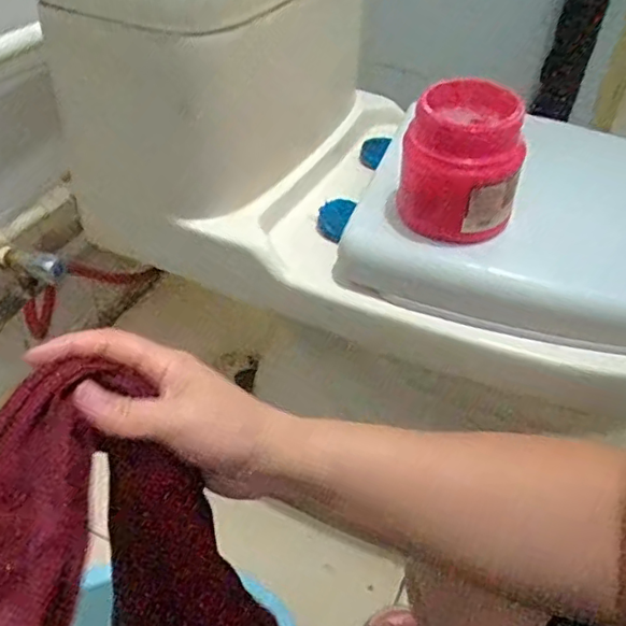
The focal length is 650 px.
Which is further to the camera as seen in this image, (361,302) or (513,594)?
(361,302)

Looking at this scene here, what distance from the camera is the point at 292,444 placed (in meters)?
0.35

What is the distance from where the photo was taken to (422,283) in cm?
56.0

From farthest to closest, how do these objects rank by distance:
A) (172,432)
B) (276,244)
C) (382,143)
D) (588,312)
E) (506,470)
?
(382,143)
(276,244)
(588,312)
(506,470)
(172,432)

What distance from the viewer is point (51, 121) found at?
0.64 meters

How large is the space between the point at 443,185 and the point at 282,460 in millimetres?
278

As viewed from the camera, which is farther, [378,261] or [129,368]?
[378,261]

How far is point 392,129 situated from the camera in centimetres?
82.7

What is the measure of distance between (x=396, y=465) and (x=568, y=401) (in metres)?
0.29

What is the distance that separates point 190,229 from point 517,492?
393 mm

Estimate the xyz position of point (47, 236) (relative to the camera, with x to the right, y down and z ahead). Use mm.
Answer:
(-309, -90, 754)

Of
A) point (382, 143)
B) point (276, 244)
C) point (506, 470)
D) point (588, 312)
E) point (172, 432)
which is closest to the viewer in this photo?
point (172, 432)

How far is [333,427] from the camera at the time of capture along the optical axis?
365 millimetres

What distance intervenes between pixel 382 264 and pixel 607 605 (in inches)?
12.30

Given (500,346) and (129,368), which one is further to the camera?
(500,346)

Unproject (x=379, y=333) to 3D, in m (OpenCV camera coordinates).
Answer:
(0.061, 0.019, 0.597)

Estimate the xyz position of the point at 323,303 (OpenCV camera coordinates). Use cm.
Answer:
(1.0, -0.9, 60.9)

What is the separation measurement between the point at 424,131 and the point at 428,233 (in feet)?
0.30

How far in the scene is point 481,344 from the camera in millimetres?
558

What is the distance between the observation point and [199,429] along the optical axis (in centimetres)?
33.3

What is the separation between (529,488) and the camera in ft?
1.19

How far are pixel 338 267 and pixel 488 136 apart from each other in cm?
17.2

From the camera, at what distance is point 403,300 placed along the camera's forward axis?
1.878ft
